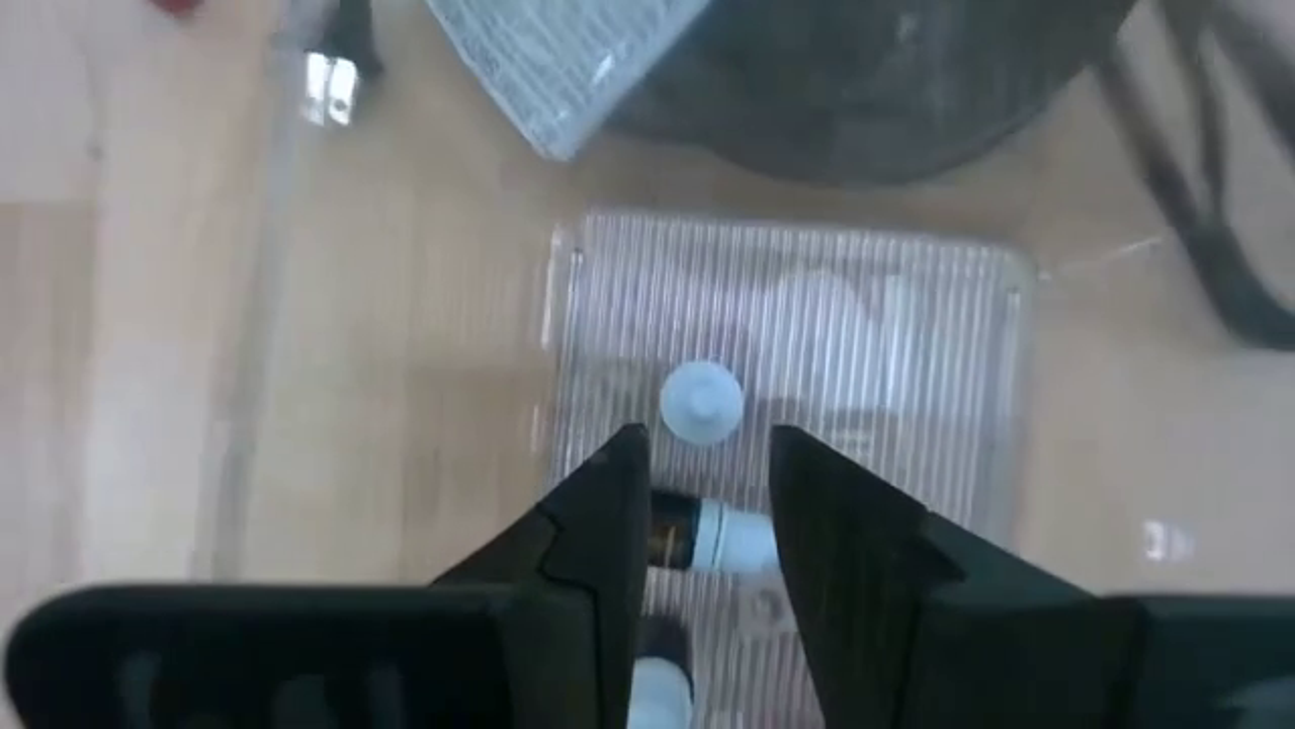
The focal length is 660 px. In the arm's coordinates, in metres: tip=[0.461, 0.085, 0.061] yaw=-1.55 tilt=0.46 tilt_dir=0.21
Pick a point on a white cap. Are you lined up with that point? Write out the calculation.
White cap: at (703, 401)
Going straight down, the gripper lands at: (707, 456)
Gap right in the picture ≈ -0.002 m
Gap up in the picture ≈ 0.013 m
Picture right, in the arm's axes = (cos(yaw), sin(yaw)) = (cos(-1.55), sin(-1.55)) = (0.021, -1.000)
Picture up, in the arm's axes = (-sin(yaw), cos(yaw)) = (1.000, 0.021)
Move = gap right * picture right + gap up * picture up = -0.002 * (0.021, -1.000) + 0.013 * (1.000, 0.021) = (0.013, 0.002) m
Target = tip + move = (0.461, 0.085) + (0.013, 0.002) = (0.474, 0.087) m
Distance to move = sqrt(0.013^2 + 0.002^2) = 0.013 m
Lined up (within 0.02 m)? 0.013 < 0.02, so yes
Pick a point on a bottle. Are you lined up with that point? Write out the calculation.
Bottle: at (713, 541)
Going straight down, the gripper lands at: (707, 456)
Gap right in the picture ≈ 0.001 m
Gap up in the picture ≈ -0.019 m
Picture right, in the arm's axes = (cos(yaw), sin(yaw)) = (cos(-1.55), sin(-1.55)) = (0.021, -1.000)
Picture up, in the arm's axes = (-sin(yaw), cos(yaw)) = (1.000, 0.021)
Move = gap right * picture right + gap up * picture up = 0.001 * (0.021, -1.000) + (-0.019) * (1.000, 0.021) = (-0.019, -0.001) m
Target = tip + move = (0.461, 0.085) + (-0.019, -0.001) = (0.442, 0.084) m
Distance to move = sqrt((-0.019)^2 + (-0.001)^2) = 0.019 m
Lined up (within 0.02 m)? 0.019 < 0.02, so yes
